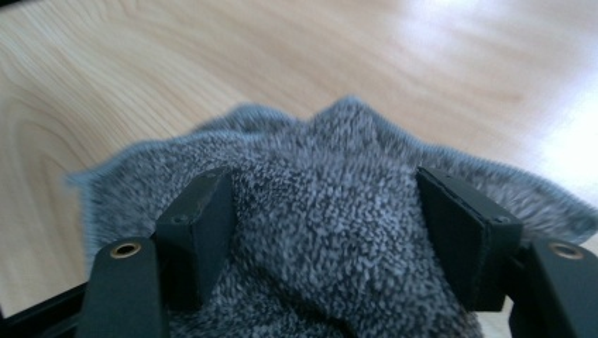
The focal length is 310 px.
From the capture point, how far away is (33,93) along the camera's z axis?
20.2 cm

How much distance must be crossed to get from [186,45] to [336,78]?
0.12m

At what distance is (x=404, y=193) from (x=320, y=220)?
0.095 ft

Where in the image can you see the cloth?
(339, 154)

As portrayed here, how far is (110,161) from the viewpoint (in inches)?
6.11

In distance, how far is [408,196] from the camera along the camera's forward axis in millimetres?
95

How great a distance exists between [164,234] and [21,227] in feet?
0.41

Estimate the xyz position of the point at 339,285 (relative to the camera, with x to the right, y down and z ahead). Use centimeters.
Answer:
(1.1, 3.0, 7.9)

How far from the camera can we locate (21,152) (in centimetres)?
17.0

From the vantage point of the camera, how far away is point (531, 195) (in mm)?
116

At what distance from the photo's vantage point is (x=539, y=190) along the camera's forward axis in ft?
0.39

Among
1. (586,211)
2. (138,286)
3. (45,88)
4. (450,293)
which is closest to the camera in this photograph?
(138,286)

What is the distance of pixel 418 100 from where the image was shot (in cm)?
18.7

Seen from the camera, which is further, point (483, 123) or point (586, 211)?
point (483, 123)

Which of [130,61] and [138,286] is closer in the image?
[138,286]

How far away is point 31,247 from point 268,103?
136mm

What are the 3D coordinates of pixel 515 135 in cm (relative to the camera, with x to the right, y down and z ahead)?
(11.9, -1.8, 16.7)

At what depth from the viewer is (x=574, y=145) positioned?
162 millimetres
